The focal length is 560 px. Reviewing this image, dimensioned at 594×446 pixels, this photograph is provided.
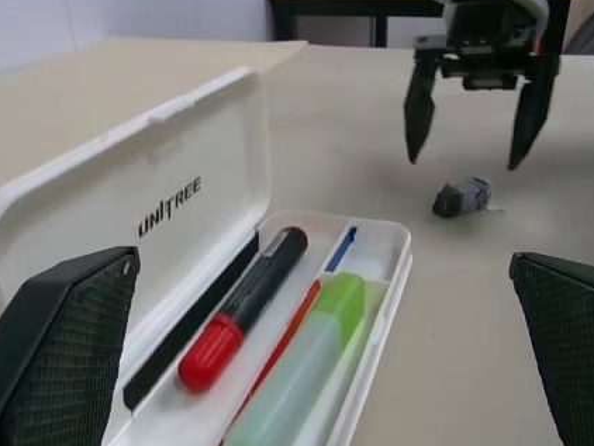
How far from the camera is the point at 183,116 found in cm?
23.6

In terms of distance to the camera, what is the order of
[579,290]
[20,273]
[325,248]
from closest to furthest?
[579,290]
[20,273]
[325,248]

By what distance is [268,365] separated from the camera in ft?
0.724

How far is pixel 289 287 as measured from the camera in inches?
11.56

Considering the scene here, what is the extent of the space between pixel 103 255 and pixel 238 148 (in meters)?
0.212

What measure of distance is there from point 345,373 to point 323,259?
0.300ft

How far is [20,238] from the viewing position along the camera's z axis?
16.1cm

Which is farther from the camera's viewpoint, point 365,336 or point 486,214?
point 486,214

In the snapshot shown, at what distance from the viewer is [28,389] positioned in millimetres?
61

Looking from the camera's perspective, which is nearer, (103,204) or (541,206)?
(103,204)

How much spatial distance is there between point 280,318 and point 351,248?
74 mm

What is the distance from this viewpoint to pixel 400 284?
28.8cm

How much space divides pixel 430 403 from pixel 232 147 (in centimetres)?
16.1

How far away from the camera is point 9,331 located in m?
0.067

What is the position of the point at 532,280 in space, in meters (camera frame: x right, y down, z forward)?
(0.041, 0.010, 0.097)

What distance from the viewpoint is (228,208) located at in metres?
0.302

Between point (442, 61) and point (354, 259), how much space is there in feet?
0.486

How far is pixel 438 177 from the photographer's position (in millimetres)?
406

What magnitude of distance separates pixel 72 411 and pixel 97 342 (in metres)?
0.013

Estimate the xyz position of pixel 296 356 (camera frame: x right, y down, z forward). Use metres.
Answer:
(0.000, 0.053, 0.217)

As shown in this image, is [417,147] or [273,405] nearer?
[273,405]

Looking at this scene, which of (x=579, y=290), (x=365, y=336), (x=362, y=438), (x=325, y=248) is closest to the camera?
(x=579, y=290)

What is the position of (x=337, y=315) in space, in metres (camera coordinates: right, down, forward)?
(0.017, 0.041, 0.242)
